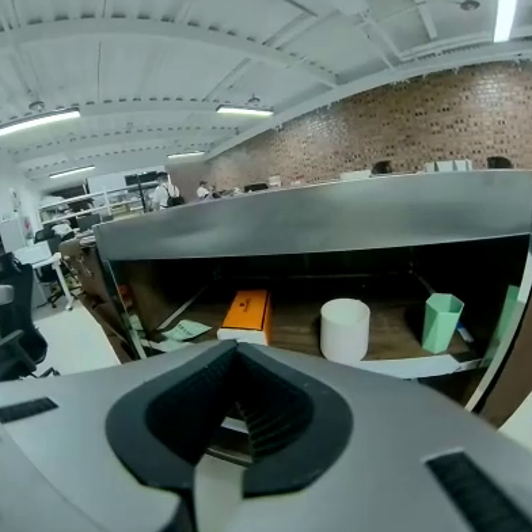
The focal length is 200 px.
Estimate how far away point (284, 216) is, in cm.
23.4
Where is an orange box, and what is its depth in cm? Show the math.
Location: (247, 320)
Opposite edges: (225, 315), (270, 318)
Size in pixels = sqrt((270 - 225)^2 + (318 - 315)^2) = 45 px
Physical size ≈ 8.9 cm
Distance = focal length * physical size / size in pixels = 200 * 8.9 / 45 = 39.6 cm
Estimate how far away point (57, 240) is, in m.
2.656
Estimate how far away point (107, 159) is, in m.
3.966
